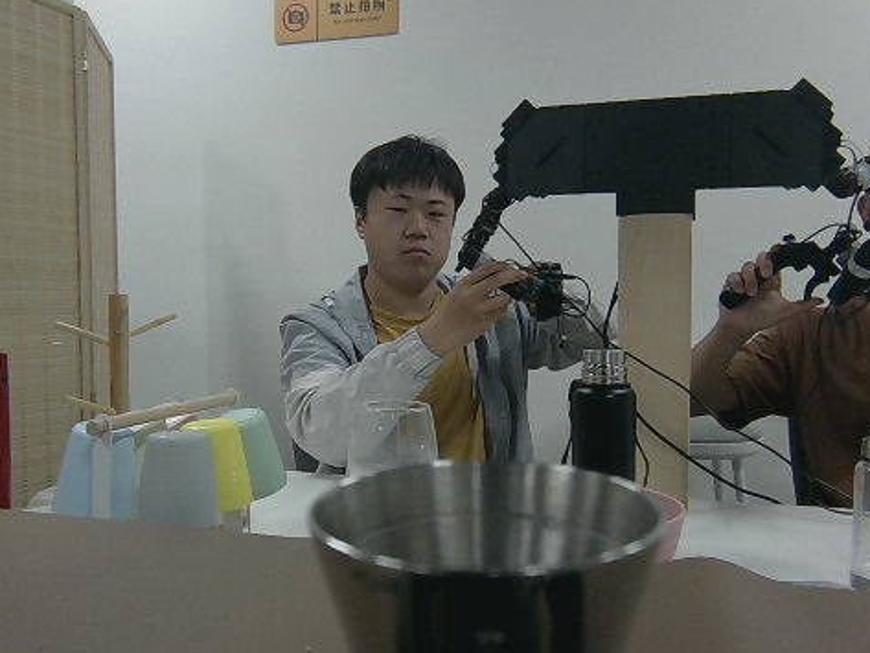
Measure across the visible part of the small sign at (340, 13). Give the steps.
Physical size ≈ 39.2 cm
Opposite edges: (275, 20), (397, 8)
Size in pixels = √((397 - 275)² + (20 - 8)²) = 123 px
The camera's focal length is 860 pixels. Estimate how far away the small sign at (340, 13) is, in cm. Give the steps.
Depth = focal length × physical size / size in pixels = 860 × 39.2 / 123 = 274.1 cm
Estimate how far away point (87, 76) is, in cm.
195.2
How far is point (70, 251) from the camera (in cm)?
191.8
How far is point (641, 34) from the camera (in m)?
2.366
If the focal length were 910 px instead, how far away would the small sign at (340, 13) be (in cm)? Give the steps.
Depth = focal length × physical size / size in pixels = 910 × 39.2 / 123 = 290.0 cm
